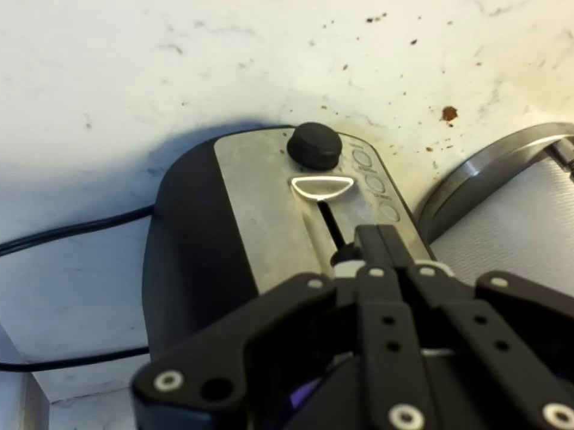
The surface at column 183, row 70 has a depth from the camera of 22.3 centimetres.
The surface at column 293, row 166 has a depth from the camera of 22.4 centimetres.
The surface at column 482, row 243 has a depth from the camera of 35.2 centimetres.
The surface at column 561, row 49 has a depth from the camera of 28.2 centimetres.
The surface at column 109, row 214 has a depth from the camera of 28.3 centimetres.
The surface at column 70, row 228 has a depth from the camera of 27.9 centimetres.
